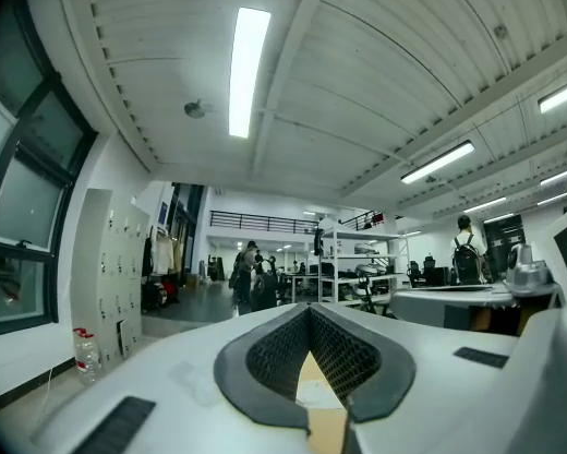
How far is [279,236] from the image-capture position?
5354 mm

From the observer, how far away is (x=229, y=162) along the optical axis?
2498 mm

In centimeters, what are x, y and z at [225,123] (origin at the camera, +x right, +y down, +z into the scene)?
(-71.6, -120.9, 173.7)

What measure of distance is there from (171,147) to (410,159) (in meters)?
3.474

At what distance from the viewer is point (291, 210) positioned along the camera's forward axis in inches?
222.92

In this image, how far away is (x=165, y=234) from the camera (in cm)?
281.7

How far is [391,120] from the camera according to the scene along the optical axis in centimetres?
142.4

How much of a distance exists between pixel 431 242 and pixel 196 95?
6.819 metres

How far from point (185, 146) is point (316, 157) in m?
1.932

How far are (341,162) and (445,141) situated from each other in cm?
154.6

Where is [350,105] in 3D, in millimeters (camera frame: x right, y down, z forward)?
(654, -1253, 1360)

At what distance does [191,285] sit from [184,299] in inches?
78.60

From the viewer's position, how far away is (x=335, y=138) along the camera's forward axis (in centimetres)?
186.4

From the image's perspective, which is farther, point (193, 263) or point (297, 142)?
point (193, 263)

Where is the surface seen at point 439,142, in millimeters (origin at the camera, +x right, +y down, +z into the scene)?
(2077, -1158, 1488)

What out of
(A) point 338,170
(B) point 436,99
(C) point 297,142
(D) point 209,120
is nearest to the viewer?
(B) point 436,99

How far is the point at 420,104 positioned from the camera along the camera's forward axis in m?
1.109

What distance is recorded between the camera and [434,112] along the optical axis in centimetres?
113.7

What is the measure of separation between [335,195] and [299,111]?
2.004 meters

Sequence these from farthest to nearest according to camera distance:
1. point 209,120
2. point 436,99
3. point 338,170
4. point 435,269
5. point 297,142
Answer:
1. point 435,269
2. point 338,170
3. point 297,142
4. point 209,120
5. point 436,99

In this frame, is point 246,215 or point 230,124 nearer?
point 230,124

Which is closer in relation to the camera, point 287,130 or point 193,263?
point 287,130

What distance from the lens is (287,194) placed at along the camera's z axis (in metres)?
3.056
